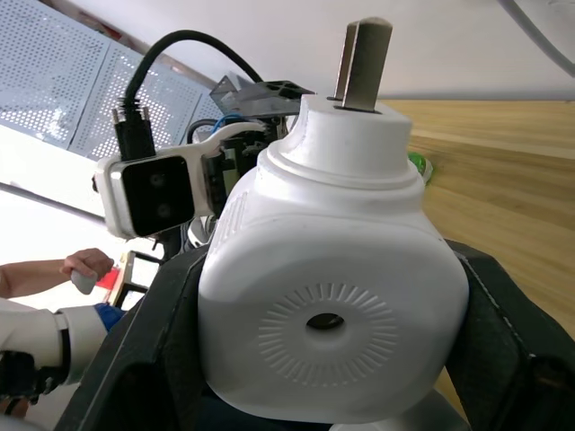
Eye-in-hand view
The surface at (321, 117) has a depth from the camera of 7 centimetres.
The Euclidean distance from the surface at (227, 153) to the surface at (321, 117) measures 14 centimetres.
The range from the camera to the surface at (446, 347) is 8 centimetres.
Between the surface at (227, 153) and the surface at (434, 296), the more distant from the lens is the surface at (227, 153).
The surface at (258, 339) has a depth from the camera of 7 centimetres.
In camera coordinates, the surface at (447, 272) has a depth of 7 centimetres.
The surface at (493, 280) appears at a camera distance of 7 centimetres.
